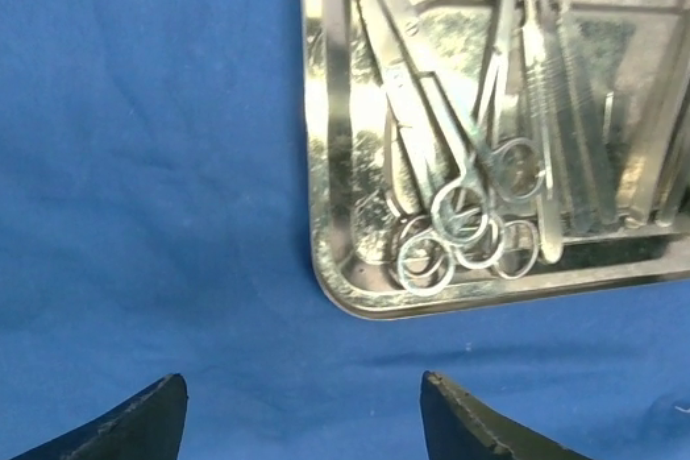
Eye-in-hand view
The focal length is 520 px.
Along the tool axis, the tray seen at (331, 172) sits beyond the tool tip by 0.094 m.
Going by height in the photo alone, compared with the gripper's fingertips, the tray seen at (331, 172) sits higher.
